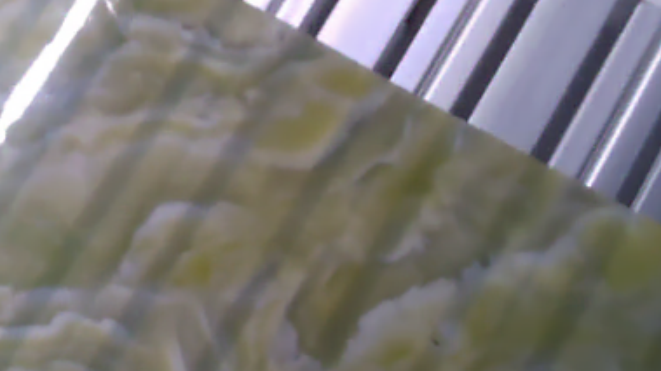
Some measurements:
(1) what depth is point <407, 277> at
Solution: It's 0.338 metres away.
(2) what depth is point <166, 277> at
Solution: It's 0.339 metres away.
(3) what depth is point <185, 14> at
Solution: It's 0.372 metres away.
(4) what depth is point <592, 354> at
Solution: It's 0.330 metres away.
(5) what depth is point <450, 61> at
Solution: It's 0.367 metres away.
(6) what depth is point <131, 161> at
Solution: It's 0.353 metres away.
